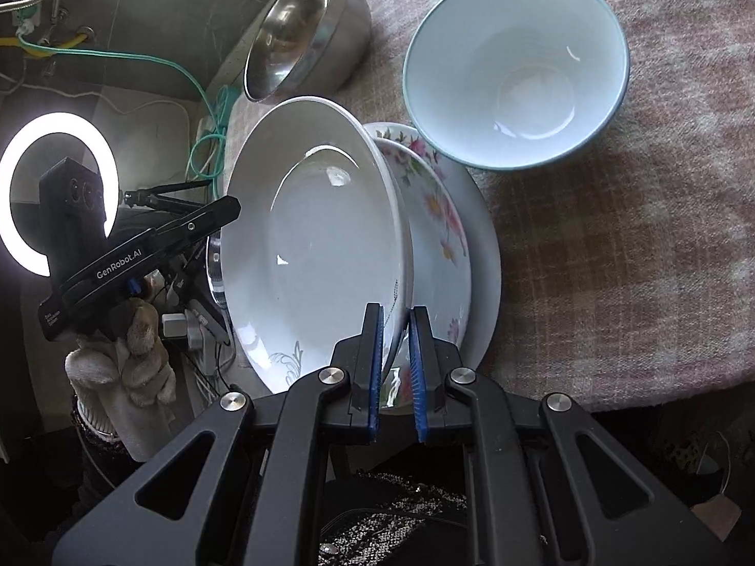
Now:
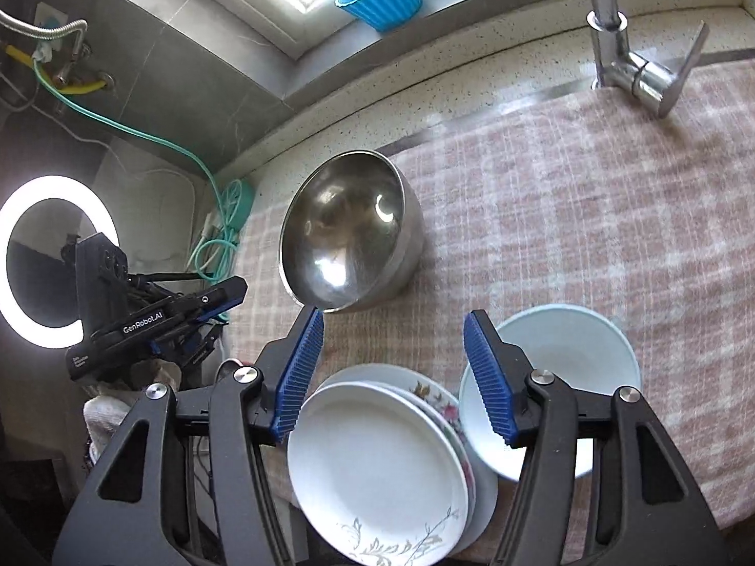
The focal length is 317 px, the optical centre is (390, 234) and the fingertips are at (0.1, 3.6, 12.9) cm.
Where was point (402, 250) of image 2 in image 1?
[332, 18]
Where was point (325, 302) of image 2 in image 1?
[284, 95]
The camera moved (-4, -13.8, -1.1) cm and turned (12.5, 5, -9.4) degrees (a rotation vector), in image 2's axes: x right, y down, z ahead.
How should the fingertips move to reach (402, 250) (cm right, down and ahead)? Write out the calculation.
Same point in image 1: (332, 18)
Lens distortion: too large to triangulate
Depth ≈ 22.7 cm
Right of the camera = (x − centre x) × depth / focal length = (402 − 390) × 22.7 / 317 = 0.9 cm
Down from the camera = (y − centre y) × depth / focal length = (250 − 234) × 22.7 / 317 = 1.1 cm
From the fingertips = (right, down, depth) − fingertips = (0.9, 1.1, 22.7) − (0.1, 3.6, 12.9) = (0.8, -2.5, 9.8) cm
Between the fingers? no
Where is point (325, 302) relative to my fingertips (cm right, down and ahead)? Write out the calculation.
Same point in image 1: (284, 95)
Lens distortion: too large to triangulate
Depth ≈ 26.6 cm
Right of the camera ≈ -5.6 cm
Down from the camera ≈ 5.9 cm
From the fingertips = (right, down, depth) − fingertips = (-5.6, 5.9, 26.6) − (0.1, 3.6, 12.9) = (-5.7, 2.3, 13.7) cm
Between the fingers? no
